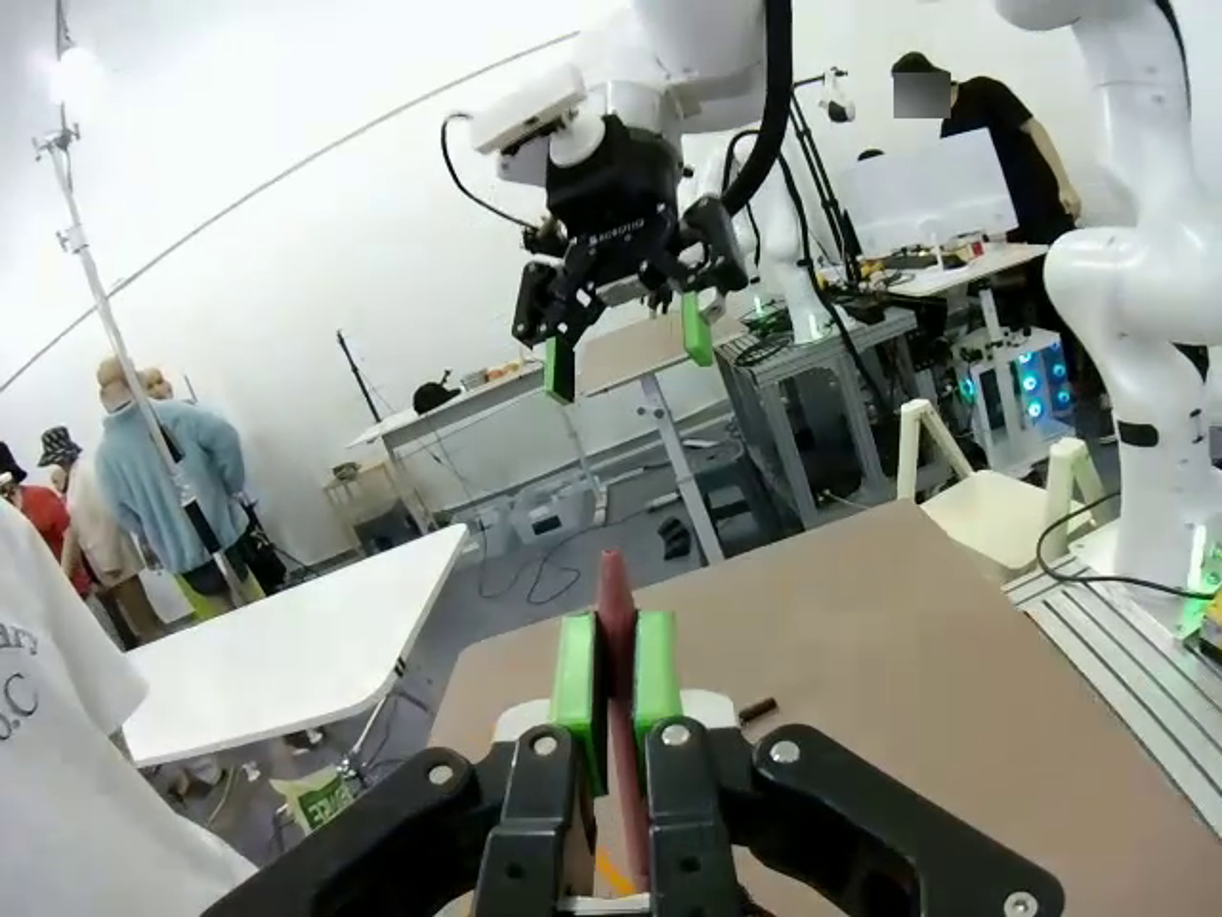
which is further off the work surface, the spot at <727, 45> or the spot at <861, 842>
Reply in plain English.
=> The spot at <727, 45> is higher.
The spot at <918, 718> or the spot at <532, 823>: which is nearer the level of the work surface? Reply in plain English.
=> It's the spot at <918, 718>.
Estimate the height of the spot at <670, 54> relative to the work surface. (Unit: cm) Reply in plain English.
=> Its height is 51.6 cm.
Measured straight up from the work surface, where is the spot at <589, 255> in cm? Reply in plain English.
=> It's 39.7 cm up.
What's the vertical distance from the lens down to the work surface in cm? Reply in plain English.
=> It's 40.2 cm up.
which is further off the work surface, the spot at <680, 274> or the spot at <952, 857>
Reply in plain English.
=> The spot at <680, 274> is higher.
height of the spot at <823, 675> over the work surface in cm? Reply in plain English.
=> Its height is 0.0 cm.
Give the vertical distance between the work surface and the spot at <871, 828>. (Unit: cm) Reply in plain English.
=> Its height is 31.8 cm.
